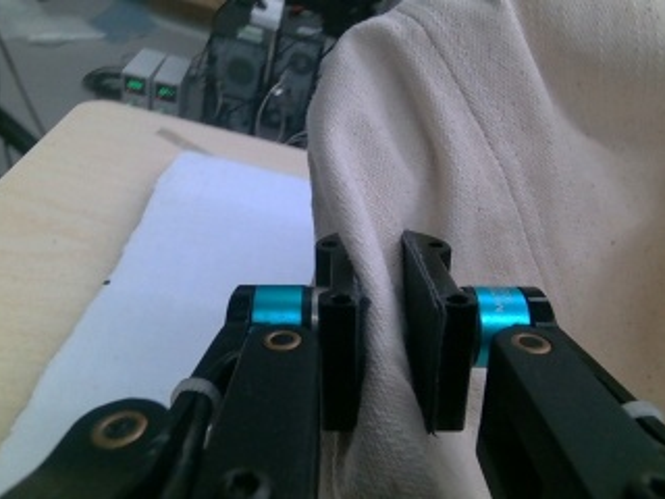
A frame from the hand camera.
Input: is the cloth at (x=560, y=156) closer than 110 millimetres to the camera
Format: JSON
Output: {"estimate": false}
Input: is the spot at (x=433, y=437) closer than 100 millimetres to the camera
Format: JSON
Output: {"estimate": true}
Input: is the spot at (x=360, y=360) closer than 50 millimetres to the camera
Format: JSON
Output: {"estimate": false}
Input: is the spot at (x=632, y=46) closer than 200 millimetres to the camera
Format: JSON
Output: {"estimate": true}
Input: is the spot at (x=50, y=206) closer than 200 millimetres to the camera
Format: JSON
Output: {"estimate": false}
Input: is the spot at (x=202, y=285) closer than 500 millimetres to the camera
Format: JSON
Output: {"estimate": true}
